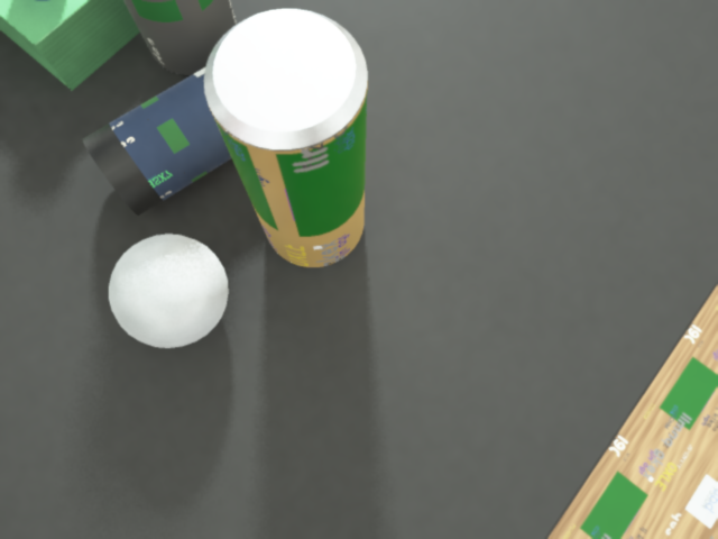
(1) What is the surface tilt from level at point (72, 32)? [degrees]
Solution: 90°
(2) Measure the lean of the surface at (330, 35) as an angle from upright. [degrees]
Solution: 90°
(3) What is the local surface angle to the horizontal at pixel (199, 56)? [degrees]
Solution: 90°
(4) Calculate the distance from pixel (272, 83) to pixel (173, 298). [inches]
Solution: 4.3 inches
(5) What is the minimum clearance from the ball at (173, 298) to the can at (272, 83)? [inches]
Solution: 1.0 inches
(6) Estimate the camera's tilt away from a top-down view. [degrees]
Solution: 17°
